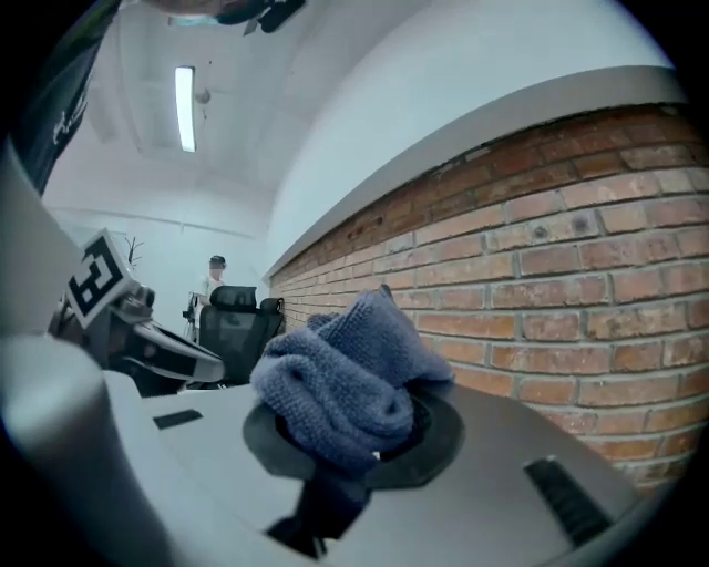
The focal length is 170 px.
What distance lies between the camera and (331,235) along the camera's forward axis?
2.967 feet

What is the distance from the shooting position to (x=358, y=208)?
0.619m

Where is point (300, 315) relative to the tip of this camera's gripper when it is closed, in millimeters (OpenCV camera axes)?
(-408, 174, 1054)

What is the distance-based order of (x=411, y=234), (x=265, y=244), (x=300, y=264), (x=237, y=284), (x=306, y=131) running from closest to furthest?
(x=411, y=234) < (x=300, y=264) < (x=306, y=131) < (x=237, y=284) < (x=265, y=244)

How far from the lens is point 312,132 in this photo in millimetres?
1275

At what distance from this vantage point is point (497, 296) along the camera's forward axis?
279 mm

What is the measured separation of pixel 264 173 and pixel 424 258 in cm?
311.7

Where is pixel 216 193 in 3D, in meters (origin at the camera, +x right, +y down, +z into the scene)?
(-2.443, -1.558, 2.167)

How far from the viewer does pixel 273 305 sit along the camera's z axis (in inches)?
60.36

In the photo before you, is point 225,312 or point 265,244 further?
point 265,244

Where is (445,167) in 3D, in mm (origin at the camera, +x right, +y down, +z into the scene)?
(250, -331, 391)

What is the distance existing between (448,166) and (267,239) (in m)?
2.702

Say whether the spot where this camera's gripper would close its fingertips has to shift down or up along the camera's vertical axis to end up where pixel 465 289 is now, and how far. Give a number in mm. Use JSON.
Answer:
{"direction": "up", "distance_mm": 40}

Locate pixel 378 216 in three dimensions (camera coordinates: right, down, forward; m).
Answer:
(0.075, -0.254, 0.606)

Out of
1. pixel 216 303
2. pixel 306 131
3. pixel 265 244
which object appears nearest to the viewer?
pixel 216 303

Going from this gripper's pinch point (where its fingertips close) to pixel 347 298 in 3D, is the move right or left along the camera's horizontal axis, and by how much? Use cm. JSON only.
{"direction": "left", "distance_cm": 4.0}

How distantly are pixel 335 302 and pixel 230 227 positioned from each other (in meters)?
2.771

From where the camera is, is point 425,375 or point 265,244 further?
point 265,244

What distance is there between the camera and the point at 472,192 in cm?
33.3

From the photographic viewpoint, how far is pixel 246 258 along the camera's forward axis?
2.508m

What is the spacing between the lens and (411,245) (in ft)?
1.552

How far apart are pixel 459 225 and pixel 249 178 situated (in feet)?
11.193

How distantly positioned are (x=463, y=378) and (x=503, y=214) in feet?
1.203

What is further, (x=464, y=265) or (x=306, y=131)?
(x=306, y=131)

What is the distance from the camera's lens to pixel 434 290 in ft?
1.309

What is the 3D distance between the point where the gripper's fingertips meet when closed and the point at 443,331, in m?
0.337

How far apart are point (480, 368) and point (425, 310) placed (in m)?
0.185
